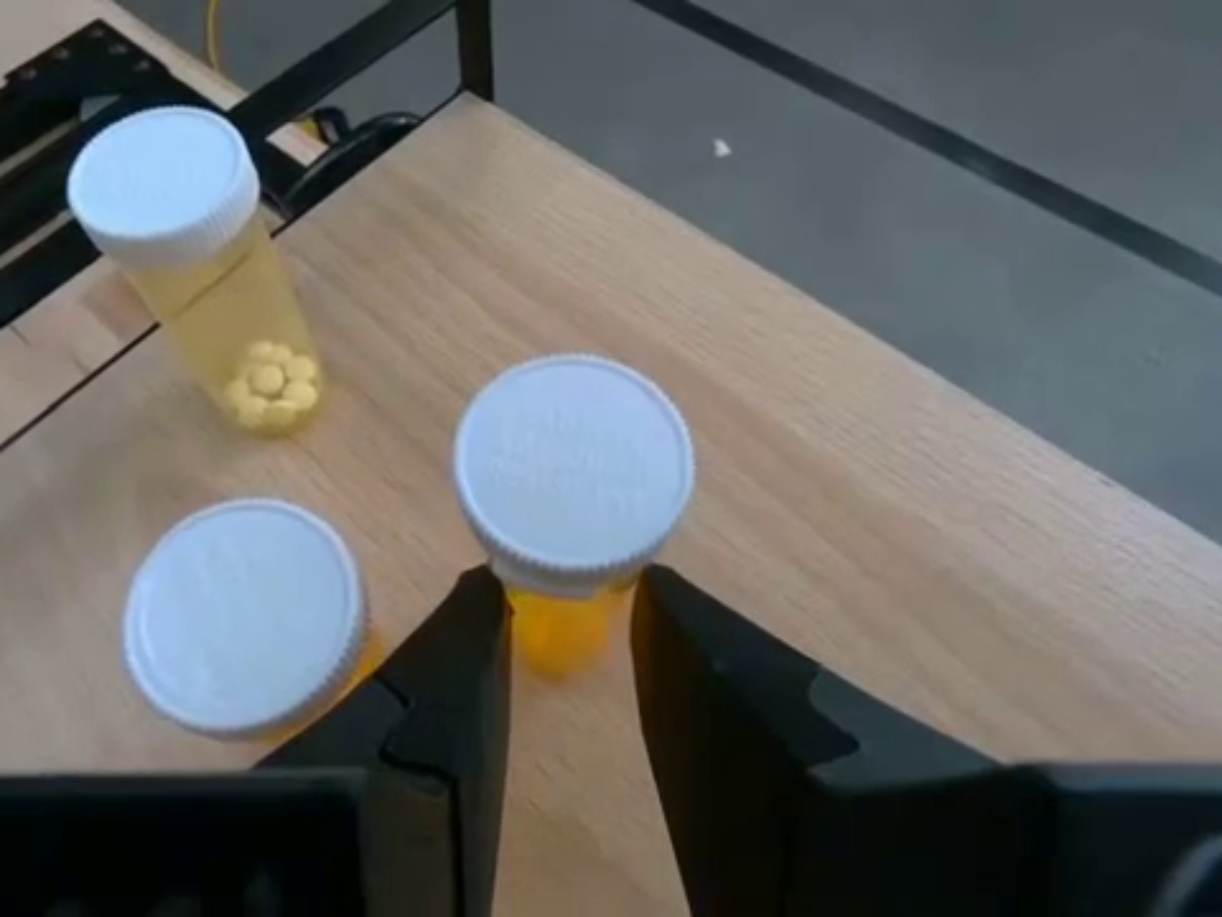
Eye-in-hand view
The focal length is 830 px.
Moving the white cap @ x=574, y=454 toward the yellow bottle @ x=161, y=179: is that a move to the left or to the right in this view?

left

Is the white cap @ x=574, y=454 wider than 0.04 m across? Answer yes or no.

No.

In this photo, which way must the yellow bottle travel vertically to reach the white cap @ x=574, y=454: up or down?

down

